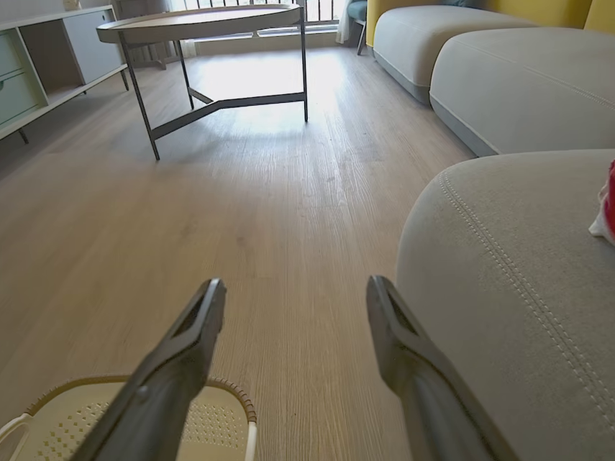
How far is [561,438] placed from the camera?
0.735 feet

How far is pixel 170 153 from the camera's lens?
4.706 feet

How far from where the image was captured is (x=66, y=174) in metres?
1.35

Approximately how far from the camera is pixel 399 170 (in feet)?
3.91

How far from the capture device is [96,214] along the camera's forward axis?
1.09 meters

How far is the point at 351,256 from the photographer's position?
0.86 metres

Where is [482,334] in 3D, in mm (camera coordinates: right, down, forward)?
(152, 91, 315)

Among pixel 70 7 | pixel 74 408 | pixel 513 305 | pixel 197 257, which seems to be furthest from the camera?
pixel 70 7

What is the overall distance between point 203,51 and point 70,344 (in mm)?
3057

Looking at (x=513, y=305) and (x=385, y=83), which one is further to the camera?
(x=385, y=83)

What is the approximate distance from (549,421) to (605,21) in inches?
62.09

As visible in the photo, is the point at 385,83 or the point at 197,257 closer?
the point at 197,257

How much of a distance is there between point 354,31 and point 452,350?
3290 millimetres

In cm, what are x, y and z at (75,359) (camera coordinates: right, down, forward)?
(-44.7, 25.0, 65.9)

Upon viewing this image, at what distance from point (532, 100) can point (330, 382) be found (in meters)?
0.79

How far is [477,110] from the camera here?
3.647 ft

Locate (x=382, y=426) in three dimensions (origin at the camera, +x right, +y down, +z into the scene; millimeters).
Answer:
(113, 295, 536)

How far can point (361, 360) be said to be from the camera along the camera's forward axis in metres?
0.63

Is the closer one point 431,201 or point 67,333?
point 431,201

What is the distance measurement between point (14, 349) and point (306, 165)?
0.96 meters

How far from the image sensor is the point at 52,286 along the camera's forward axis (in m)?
0.83

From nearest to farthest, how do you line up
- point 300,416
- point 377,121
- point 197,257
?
point 300,416, point 197,257, point 377,121

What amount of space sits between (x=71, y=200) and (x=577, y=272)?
1360 mm
